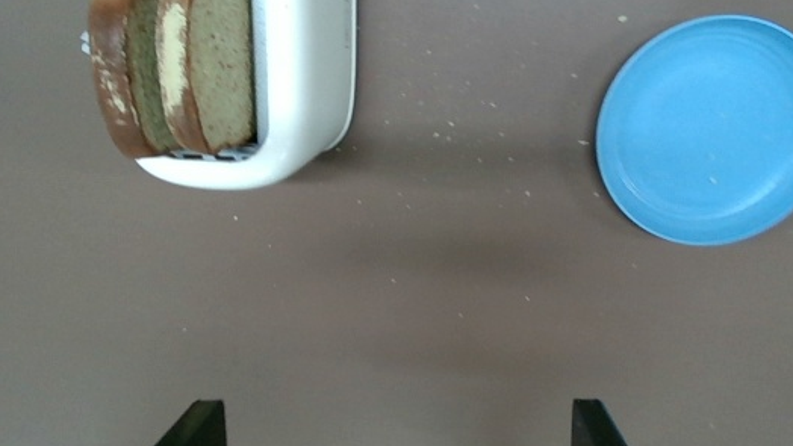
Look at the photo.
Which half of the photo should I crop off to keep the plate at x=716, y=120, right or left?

left

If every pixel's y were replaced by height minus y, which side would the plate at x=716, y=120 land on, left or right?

right

